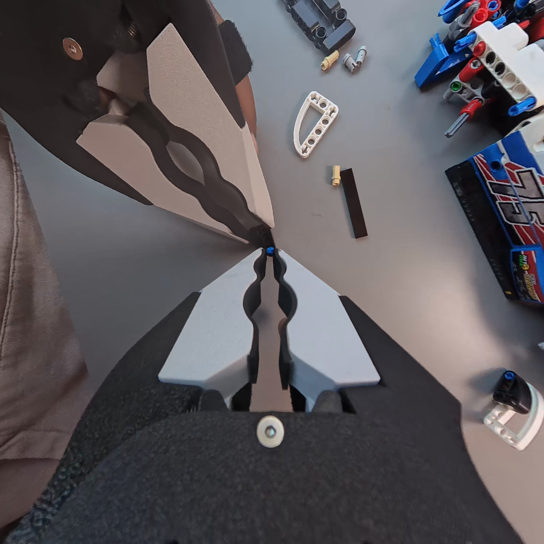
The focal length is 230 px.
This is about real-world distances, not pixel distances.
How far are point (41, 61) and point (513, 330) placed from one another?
28.3cm

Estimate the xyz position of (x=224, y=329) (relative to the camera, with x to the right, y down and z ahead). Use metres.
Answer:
(-0.017, 0.020, 0.079)

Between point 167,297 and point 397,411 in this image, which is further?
point 167,297

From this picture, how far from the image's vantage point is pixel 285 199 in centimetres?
16.4

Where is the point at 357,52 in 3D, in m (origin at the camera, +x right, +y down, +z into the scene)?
(0.057, -0.146, 0.152)

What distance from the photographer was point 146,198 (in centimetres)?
12.6

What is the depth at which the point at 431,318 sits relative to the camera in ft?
0.523

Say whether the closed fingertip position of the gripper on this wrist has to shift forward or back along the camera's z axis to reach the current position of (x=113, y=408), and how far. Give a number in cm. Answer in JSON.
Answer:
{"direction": "back", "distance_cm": 9.6}

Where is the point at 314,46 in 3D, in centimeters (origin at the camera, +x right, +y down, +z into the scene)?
(2.9, -15.6, 15.7)

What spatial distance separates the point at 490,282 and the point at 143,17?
229mm

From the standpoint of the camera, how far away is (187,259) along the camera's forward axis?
0.173 meters

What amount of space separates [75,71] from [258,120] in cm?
10.6

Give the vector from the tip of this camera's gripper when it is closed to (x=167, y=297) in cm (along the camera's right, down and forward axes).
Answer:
(-8.0, 3.4, 2.3)

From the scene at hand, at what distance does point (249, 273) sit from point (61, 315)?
0.628ft

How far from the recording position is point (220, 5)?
0.528 ft

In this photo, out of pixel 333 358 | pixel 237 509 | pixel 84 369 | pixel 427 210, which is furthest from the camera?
pixel 84 369

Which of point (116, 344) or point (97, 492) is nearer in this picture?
point (97, 492)

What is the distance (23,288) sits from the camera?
180 millimetres

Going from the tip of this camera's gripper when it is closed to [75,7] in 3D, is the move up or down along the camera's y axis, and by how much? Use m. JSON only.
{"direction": "up", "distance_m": 0.072}

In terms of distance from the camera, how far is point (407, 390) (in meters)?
0.061

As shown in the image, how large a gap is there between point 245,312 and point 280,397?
0.116 metres

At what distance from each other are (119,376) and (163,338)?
0.050ft

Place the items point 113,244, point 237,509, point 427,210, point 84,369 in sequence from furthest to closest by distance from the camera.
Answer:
point 84,369 > point 113,244 > point 427,210 > point 237,509

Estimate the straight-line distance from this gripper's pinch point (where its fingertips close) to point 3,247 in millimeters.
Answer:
207

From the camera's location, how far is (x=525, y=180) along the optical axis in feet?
0.401

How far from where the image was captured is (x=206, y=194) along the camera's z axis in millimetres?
138

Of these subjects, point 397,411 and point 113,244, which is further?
point 113,244
